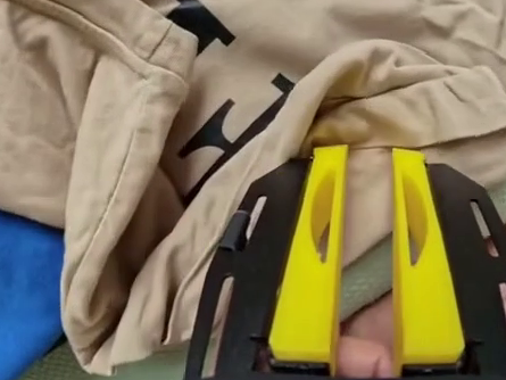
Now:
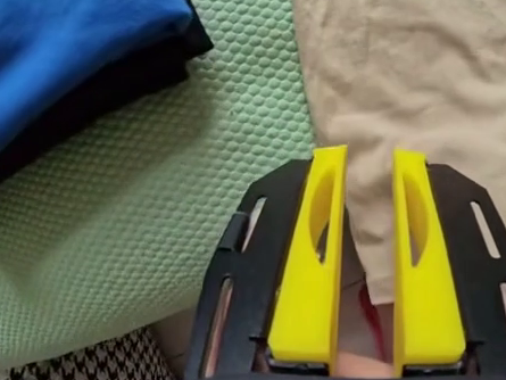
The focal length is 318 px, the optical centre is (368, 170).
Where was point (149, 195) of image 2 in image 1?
[133, 363]
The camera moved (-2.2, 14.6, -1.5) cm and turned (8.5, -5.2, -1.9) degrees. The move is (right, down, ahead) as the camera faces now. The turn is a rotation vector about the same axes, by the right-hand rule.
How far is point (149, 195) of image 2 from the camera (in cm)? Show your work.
In image 1: (133, 363)
Lens distortion: too large to triangulate
Depth by eye: about 17.9 cm
